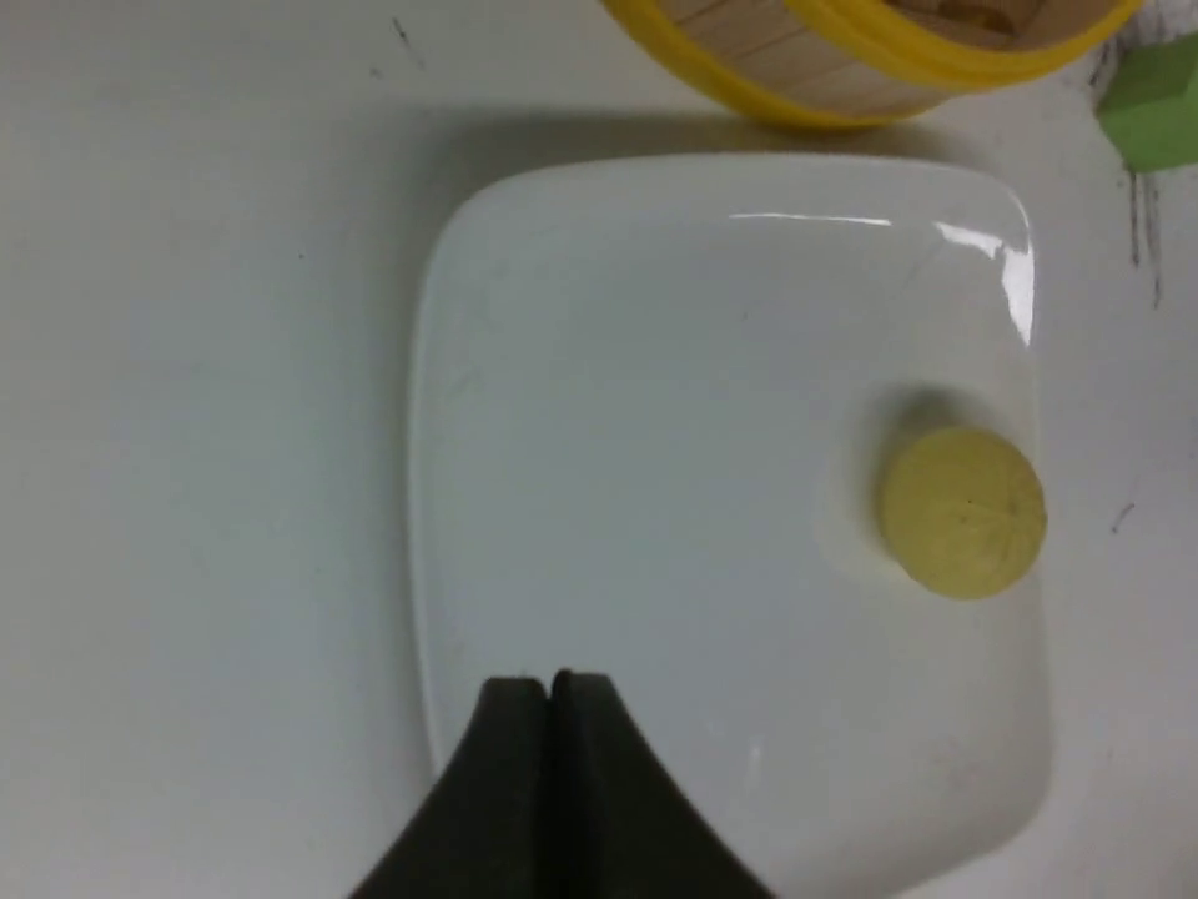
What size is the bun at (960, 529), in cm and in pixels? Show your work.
Actual span ≈ 5.6 cm
Edge pixels: (951, 425), (967, 600)
Span in pixels = √((967 − 951)² + (600 − 425)²) = 176 px
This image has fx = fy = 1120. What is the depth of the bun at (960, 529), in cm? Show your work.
Depth = focal length × actual span / span in pixels = 1120 × 5.6 / 176 = 35.6 cm
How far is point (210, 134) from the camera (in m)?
0.267
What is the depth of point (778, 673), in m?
0.360
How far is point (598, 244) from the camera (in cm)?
31.7
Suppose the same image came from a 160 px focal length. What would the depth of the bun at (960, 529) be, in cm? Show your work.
Depth = focal length × actual span / span in pixels = 160 × 5.6 / 176 = 5.1 cm
